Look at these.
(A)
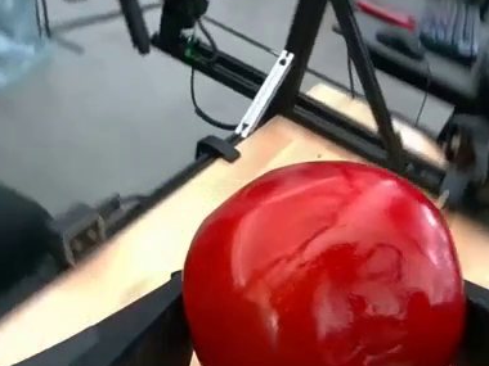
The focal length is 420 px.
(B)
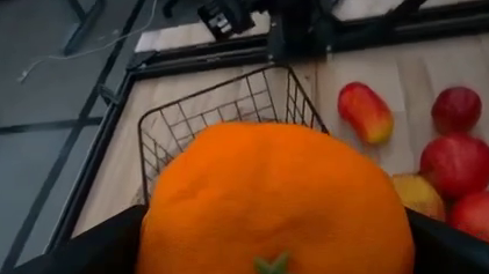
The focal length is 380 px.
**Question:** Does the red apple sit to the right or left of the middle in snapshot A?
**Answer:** right

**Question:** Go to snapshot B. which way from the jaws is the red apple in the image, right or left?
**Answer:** right

